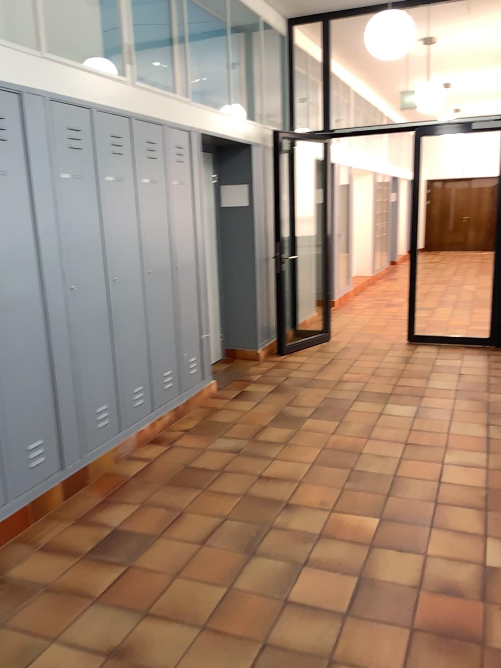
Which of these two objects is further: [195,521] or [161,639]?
[195,521]

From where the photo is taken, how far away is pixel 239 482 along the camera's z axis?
346 cm

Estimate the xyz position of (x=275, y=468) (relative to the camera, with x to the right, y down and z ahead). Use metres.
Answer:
(0.15, 0.83, 3.64)

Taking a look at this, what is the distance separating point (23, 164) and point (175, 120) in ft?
5.50

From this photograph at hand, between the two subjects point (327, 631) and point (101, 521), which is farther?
point (101, 521)

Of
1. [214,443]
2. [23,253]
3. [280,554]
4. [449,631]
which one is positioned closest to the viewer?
[449,631]

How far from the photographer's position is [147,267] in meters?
4.12

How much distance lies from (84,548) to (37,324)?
45.5 inches

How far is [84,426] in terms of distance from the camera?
351cm

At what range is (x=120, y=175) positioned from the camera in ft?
12.3

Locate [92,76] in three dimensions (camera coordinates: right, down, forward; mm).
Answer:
(-914, -1493, 3409)

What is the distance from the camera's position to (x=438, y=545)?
9.11 ft

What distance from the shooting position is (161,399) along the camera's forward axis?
439 cm

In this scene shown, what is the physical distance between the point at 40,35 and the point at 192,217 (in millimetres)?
1666

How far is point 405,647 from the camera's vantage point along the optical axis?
2.13 m

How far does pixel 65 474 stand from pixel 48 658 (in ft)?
4.38

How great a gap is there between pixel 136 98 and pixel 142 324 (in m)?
1.50

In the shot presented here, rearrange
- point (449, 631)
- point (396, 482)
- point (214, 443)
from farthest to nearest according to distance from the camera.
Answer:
point (214, 443) > point (396, 482) > point (449, 631)

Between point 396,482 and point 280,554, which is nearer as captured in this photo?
point 280,554

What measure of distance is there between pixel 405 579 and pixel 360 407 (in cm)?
220

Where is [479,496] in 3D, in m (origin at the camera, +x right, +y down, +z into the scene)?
(1.26, 0.89, 3.24)

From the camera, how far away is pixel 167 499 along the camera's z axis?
3.28m

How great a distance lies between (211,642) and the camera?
2.19 m
